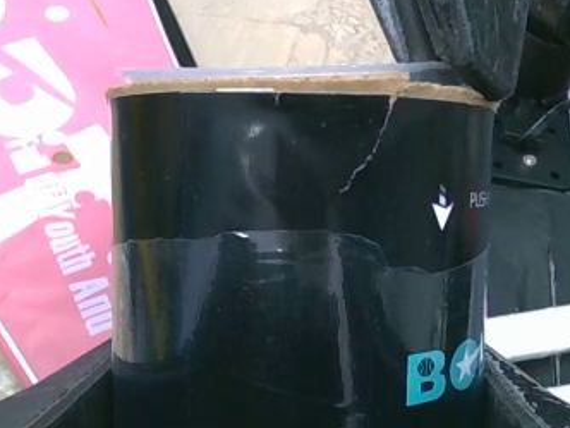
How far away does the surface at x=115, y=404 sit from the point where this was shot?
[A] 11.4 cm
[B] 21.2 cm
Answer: A
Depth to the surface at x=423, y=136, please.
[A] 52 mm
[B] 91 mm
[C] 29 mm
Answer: B
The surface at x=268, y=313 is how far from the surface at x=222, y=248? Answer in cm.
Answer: 1.1 cm
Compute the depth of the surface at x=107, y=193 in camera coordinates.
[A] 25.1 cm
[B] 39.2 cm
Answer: B
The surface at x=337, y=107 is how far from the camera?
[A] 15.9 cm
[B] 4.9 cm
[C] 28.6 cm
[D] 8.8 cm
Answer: D
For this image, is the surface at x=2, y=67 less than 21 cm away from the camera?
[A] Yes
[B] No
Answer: B
